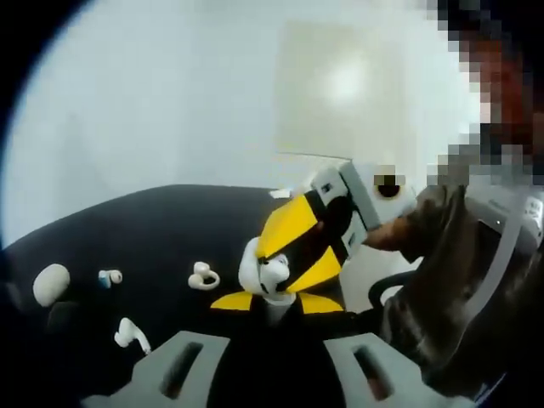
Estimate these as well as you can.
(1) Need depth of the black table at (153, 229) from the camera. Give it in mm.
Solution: ~252 millimetres
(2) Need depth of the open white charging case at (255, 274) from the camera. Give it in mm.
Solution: ~99 millimetres
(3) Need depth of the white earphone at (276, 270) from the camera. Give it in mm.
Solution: ~86 millimetres
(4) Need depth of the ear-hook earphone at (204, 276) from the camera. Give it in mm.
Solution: ~147 millimetres
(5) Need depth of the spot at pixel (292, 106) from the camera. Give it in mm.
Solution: ~672 millimetres
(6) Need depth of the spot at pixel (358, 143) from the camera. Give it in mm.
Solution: ~665 millimetres
